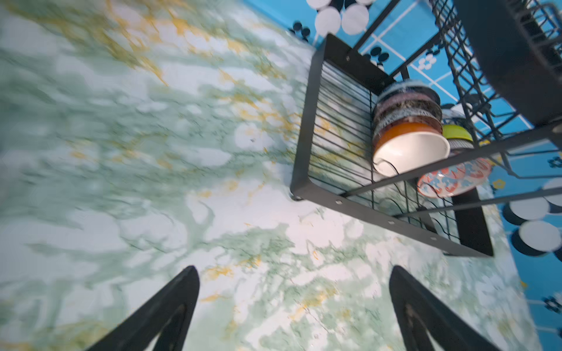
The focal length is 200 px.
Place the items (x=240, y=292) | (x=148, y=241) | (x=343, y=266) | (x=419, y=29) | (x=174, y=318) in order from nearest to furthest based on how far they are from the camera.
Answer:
(x=174, y=318), (x=148, y=241), (x=240, y=292), (x=343, y=266), (x=419, y=29)

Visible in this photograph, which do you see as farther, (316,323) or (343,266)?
(343,266)

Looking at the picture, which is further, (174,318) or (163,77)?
(163,77)

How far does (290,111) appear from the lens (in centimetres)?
34.3

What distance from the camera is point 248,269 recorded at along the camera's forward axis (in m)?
0.231

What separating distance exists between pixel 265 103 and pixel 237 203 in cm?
15.9

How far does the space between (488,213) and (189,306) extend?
79.9cm

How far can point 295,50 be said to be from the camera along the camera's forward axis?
40.4cm

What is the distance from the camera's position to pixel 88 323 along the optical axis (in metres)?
0.162

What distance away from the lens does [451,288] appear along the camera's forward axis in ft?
1.287

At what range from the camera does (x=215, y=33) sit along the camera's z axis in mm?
321

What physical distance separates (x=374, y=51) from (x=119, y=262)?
0.566m

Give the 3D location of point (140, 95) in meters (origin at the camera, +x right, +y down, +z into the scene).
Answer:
(-0.182, -0.080, 0.238)

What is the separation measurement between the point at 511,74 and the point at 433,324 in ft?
0.369

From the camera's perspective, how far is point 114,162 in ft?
0.671

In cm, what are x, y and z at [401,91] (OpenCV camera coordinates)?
(19.8, -12.3, 35.2)

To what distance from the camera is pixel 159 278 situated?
0.630 ft

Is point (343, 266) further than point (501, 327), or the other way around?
point (501, 327)

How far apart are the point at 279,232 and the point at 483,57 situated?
0.242m

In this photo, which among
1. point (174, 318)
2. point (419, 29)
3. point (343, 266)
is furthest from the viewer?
point (419, 29)

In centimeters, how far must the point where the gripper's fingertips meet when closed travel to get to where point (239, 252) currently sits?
15.7

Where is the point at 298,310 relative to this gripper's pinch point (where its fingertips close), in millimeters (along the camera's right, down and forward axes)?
(10, 117, 148)

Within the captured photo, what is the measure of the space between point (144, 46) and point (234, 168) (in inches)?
7.52

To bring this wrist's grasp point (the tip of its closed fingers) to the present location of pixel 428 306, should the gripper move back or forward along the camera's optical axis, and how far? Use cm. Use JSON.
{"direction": "back", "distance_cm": 2.6}

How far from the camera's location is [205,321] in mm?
198

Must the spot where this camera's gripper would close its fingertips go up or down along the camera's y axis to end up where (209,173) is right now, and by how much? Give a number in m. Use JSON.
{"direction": "up", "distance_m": 0.042}

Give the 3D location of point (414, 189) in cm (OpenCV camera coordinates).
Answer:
(27.2, 5.1, 43.4)
